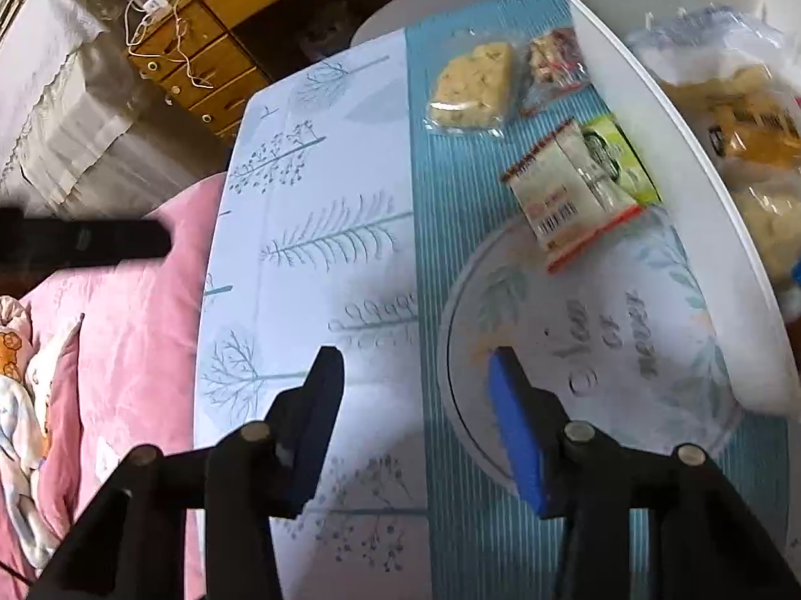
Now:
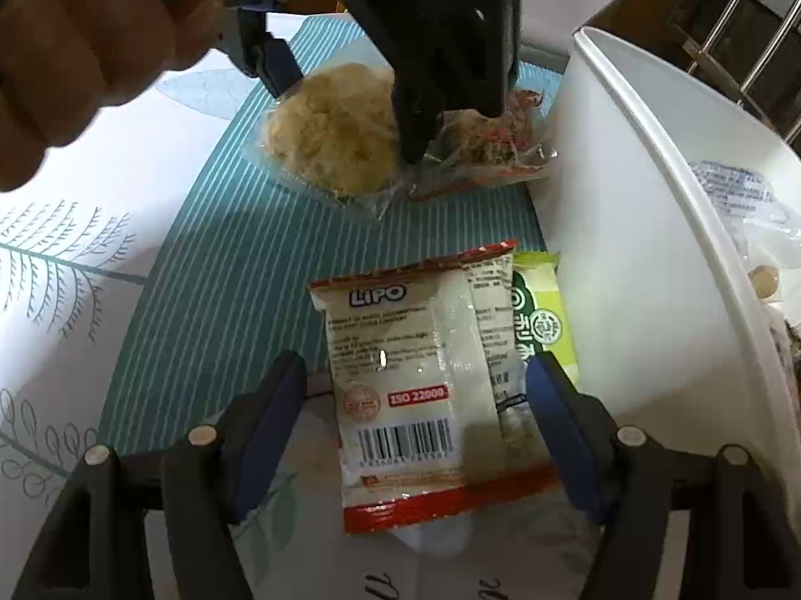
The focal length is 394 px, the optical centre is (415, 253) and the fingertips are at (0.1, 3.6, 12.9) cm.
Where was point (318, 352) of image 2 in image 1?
[512, 205]
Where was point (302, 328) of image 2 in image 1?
[501, 197]
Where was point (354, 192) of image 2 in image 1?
[496, 123]
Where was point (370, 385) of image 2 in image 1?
[537, 201]
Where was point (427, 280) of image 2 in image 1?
[542, 152]
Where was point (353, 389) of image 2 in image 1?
[531, 206]
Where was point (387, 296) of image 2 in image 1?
[530, 166]
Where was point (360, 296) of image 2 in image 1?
[520, 171]
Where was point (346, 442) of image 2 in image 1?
[537, 232]
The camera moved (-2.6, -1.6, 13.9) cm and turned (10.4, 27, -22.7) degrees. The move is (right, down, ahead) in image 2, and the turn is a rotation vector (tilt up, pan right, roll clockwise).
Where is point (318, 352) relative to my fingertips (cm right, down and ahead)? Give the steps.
In image 1: (512, 205)
Lens distortion: small
With the camera's turn undone = (512, 205) rotated by (-10.4, -27, 22.7) degrees = (324, 280)
Disparity in y = 280 - 352 = -72 px
Pixels from centre = 280 - 253 = 27 px
Depth = (focal length × move down - pixels from centre × move ahead) / disparity = (394 × (-1.6) - 27 × 13.9) / (-72) = (-630.4 - 375.3) / (-72) = -1005.7 / (-72) = 14.0 cm
Right of the camera ≈ -3.6 cm
Down from the camera ≈ 3.6 cm
From the fingertips = (right, down, depth) - fingertips = (-3.6, 3.6, 14.0) - (0.1, 3.6, 12.9) = (-3.7, 0.0, 1.1) cm
Between the fingers? maybe
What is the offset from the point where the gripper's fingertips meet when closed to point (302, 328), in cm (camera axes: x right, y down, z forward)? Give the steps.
In image 1: (501, 197)
Lens distortion: small
With the camera's turn undone = (501, 197) rotated by (-10.4, -27, 22.7) degrees = (317, 269)
Disparity in y = 269 - 328 = -59 px
Pixels from centre = 269 - 253 = 16 px
Depth = (focal length × move down - pixels from centre × move ahead) / disparity = (394 × (-1.6) - 16 × 13.9) / (-59) = (-630.4 - 222.4) / (-59) = -852.8 / (-59) = 14.5 cm
Right of the camera ≈ -4.3 cm
Down from the camera ≈ 2.9 cm
From the fingertips = (right, down, depth) - fingertips = (-4.3, 2.9, 14.5) - (0.1, 3.6, 12.9) = (-4.4, -0.7, 1.6) cm
Between the fingers? no
